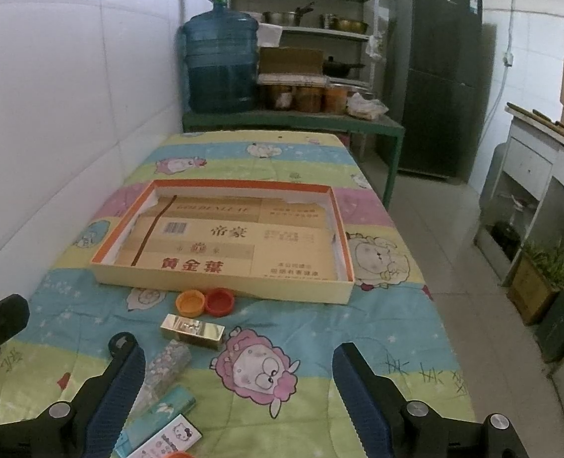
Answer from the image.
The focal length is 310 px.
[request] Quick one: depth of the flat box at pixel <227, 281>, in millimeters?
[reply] 309
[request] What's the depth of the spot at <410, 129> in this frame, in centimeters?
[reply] 193.0
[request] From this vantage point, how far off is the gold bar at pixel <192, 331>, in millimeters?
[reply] 261
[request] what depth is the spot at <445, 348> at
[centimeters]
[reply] 27.8
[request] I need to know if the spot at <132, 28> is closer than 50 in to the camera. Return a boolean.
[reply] true
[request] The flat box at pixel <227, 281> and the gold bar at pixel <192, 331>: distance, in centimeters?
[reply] 6.8
